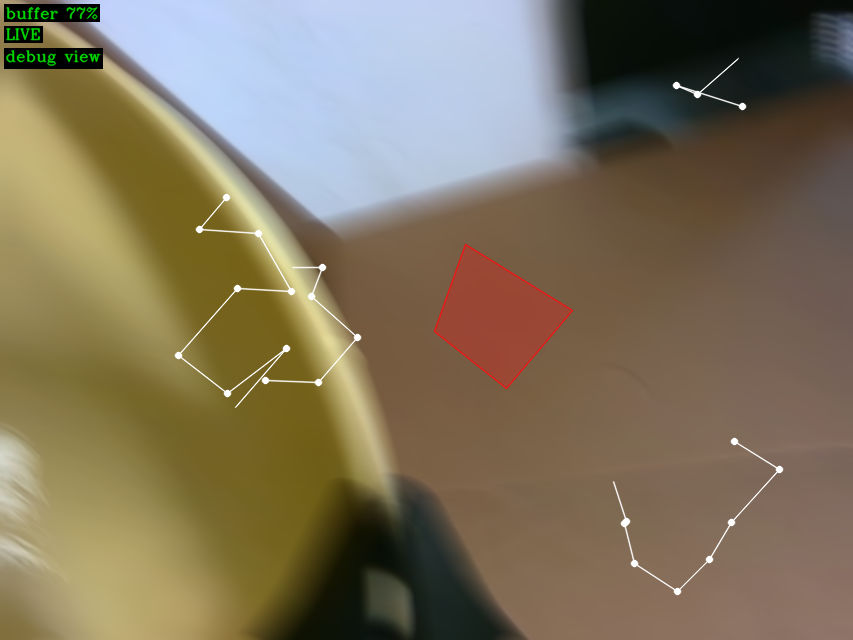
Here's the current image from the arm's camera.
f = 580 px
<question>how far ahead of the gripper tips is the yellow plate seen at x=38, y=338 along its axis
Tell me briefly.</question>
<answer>Close to 48 millimeters.</answer>
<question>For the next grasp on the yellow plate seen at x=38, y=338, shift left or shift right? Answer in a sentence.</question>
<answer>It's left for the yellow plate seen at x=38, y=338.</answer>
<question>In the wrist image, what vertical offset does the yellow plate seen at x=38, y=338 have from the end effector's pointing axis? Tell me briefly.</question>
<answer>11 millimeters up in the tool frame.</answer>
